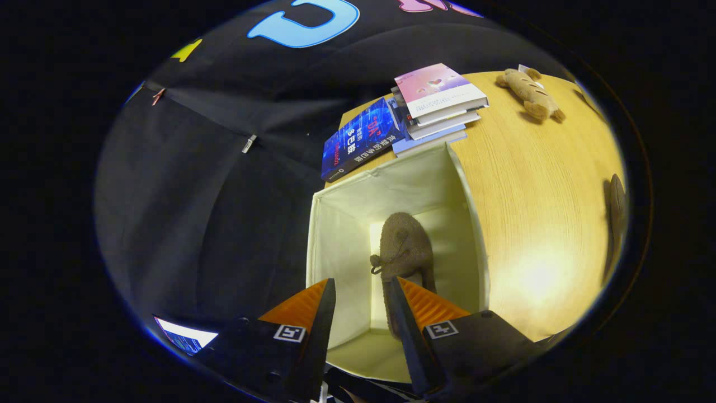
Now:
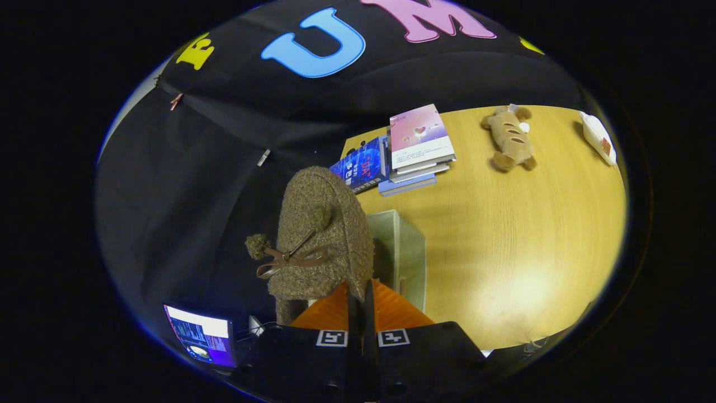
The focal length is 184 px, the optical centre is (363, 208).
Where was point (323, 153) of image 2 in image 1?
[315, 135]
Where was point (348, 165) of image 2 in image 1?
[349, 132]
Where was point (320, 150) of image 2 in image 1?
[312, 132]
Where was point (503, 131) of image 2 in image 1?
[524, 85]
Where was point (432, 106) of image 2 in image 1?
[441, 65]
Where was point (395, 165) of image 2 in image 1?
[415, 115]
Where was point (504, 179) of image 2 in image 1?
[541, 131]
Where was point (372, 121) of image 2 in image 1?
[371, 93]
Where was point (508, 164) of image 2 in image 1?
[543, 112]
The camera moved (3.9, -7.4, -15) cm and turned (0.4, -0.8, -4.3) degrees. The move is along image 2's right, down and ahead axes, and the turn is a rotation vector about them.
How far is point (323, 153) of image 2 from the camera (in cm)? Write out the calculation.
In image 1: (315, 135)
Lens distortion: too large to triangulate
Estimated depth ≈ 103.3 cm
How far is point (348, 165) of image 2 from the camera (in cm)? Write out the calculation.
In image 1: (349, 132)
Lens distortion: too large to triangulate
Estimated depth ≈ 64.4 cm
